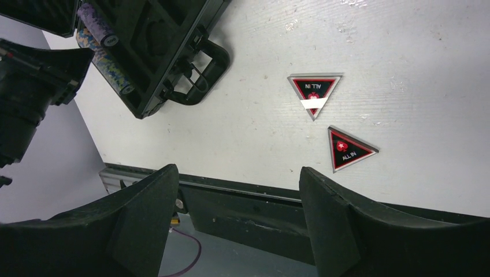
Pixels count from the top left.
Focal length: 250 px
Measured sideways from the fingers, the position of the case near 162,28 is 12.0 cm to the left.
